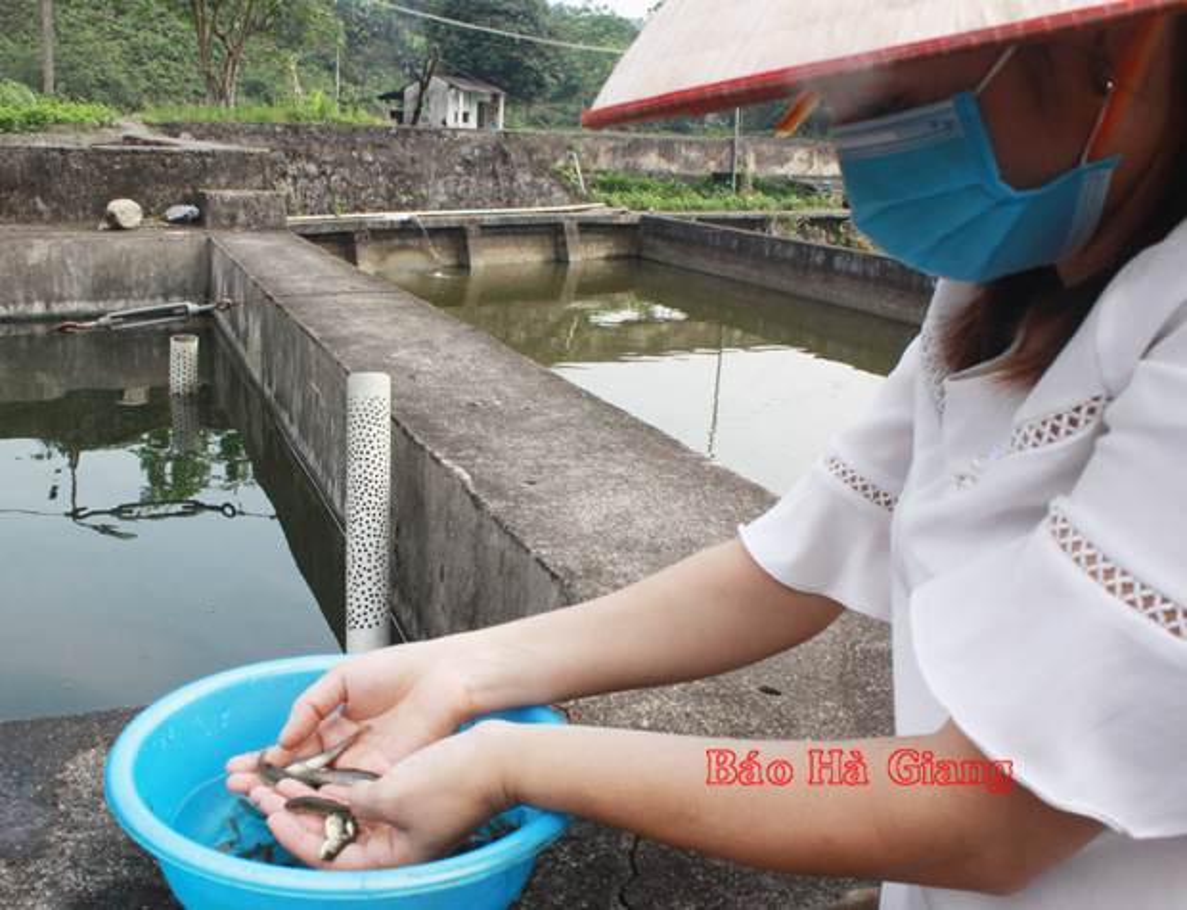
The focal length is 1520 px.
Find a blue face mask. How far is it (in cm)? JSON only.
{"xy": [960, 196], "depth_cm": 79.1}
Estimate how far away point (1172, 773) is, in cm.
76.4
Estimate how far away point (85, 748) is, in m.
0.940
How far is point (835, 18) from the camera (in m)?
0.763
